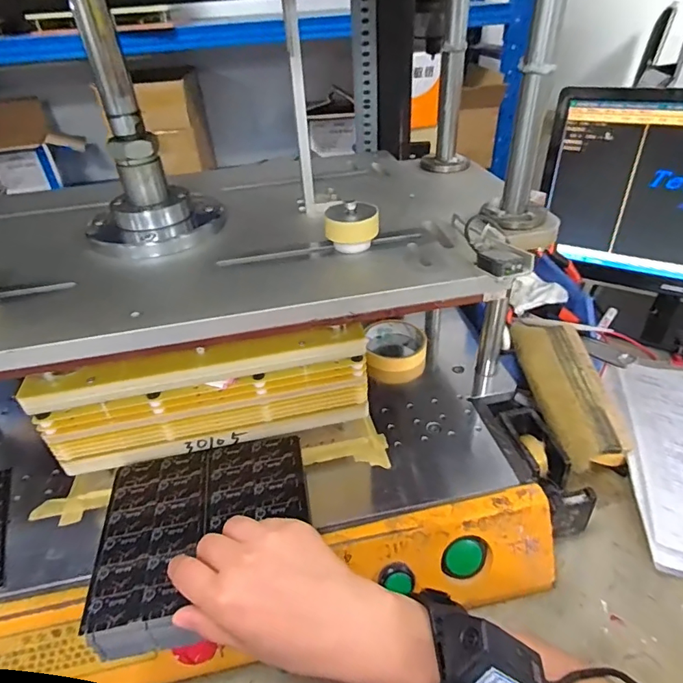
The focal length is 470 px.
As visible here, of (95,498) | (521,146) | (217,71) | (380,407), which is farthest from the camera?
(217,71)

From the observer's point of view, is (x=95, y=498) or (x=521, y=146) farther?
(x=95, y=498)

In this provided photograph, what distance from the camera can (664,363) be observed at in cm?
67.1

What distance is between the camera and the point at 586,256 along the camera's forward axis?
73.5 centimetres

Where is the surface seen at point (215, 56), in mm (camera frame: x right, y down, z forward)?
(-415, -943, 1544)

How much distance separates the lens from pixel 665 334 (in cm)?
77.5

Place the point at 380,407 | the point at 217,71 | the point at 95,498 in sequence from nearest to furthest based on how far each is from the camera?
the point at 95,498
the point at 380,407
the point at 217,71

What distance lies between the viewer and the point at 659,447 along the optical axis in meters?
0.55

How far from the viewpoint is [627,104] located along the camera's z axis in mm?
630

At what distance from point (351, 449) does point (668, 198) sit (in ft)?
1.85

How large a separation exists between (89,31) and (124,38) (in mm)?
1087

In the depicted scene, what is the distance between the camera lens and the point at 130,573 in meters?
0.35

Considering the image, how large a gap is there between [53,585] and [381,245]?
407 mm

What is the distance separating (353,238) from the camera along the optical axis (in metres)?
0.41

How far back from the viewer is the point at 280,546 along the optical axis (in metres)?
0.29

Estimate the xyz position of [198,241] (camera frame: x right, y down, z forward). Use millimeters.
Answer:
(-139, -98, 456)

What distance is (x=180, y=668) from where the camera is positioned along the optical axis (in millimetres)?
396

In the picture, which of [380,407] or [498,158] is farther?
[498,158]

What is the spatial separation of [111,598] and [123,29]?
4.433 feet

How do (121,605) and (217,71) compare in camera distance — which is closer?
(121,605)

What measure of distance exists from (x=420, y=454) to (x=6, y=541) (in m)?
0.48

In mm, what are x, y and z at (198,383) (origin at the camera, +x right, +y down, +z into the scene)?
(-127, 37, 413)

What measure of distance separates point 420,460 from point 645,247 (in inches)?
17.85
